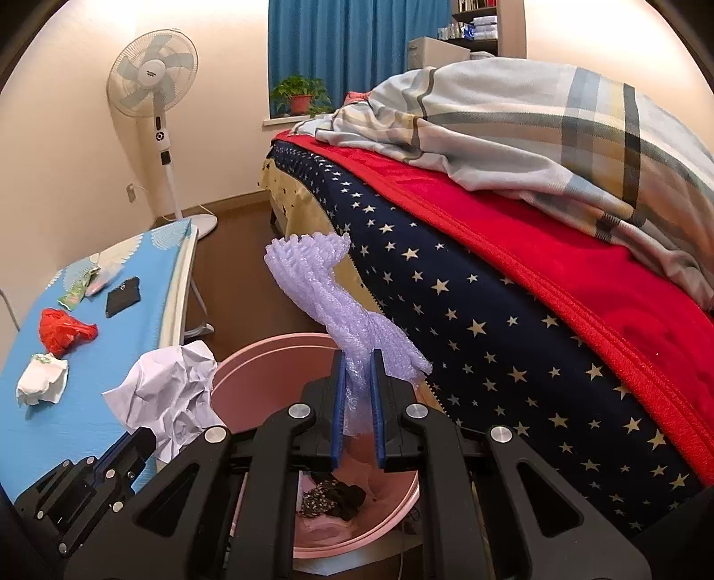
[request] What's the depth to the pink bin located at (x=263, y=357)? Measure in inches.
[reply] 12.5in.
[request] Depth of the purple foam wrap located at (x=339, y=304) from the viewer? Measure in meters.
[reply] 0.142m.
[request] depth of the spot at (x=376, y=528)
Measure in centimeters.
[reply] 16.5cm.
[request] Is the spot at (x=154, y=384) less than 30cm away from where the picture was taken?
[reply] Yes.
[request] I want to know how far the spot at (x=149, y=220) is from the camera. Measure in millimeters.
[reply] 1184mm.
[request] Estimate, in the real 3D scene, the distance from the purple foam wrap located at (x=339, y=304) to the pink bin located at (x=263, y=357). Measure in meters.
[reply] 0.218m.
